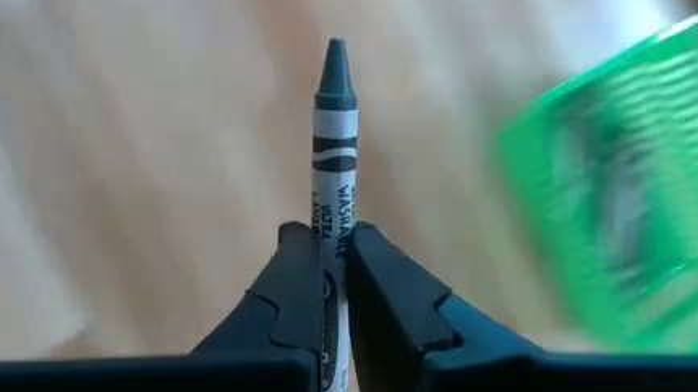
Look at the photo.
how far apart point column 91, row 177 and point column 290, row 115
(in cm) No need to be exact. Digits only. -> 10
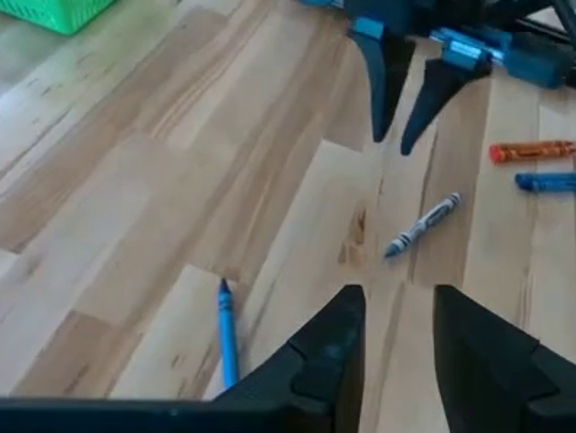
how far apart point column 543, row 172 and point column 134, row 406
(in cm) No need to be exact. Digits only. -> 43
